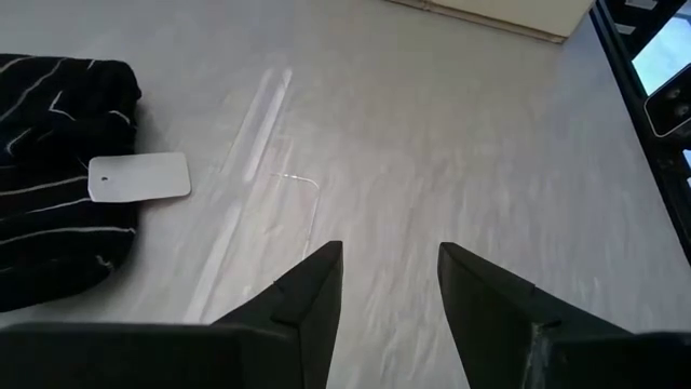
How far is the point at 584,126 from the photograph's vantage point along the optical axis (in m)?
0.300

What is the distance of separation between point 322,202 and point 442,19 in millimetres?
266

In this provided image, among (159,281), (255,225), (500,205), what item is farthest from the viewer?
(500,205)

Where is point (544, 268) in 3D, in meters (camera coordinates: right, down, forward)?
(0.124, 0.045, 0.219)

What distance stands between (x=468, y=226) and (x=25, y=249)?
9.78 inches

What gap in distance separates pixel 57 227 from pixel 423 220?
8.15 inches

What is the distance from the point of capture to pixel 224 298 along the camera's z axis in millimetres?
183

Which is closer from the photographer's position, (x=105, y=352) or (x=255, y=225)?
(x=105, y=352)

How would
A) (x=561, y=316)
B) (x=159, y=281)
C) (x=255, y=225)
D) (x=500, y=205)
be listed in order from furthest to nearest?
(x=500, y=205) → (x=255, y=225) → (x=159, y=281) → (x=561, y=316)

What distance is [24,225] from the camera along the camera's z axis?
18.1 centimetres

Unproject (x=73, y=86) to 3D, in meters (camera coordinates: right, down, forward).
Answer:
(-0.173, -0.070, 0.217)

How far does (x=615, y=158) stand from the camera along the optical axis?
0.282 meters

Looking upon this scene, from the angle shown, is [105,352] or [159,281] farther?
[159,281]

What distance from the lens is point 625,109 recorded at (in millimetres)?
318

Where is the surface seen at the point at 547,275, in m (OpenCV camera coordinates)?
(0.125, 0.048, 0.217)

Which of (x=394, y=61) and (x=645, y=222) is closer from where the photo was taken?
(x=645, y=222)

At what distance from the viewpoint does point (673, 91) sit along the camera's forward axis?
268mm

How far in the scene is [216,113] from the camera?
254 millimetres

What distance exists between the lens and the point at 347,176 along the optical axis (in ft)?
0.780

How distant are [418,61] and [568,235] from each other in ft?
0.639

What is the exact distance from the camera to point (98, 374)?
3.6cm

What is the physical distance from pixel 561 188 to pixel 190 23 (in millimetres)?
340

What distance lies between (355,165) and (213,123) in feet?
0.348
